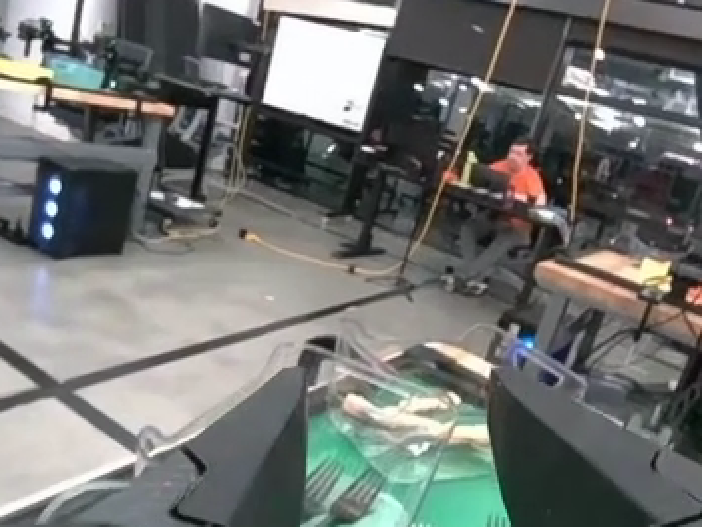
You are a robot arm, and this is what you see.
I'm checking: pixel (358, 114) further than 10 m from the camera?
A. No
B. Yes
A. No
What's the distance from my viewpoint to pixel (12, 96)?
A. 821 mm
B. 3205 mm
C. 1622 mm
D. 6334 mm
B. 3205 mm
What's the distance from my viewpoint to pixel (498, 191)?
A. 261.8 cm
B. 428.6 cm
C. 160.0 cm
B. 428.6 cm
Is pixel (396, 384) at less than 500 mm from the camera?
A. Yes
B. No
B. No
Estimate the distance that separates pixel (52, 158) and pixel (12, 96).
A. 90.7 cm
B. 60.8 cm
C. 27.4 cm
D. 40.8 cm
D. 40.8 cm
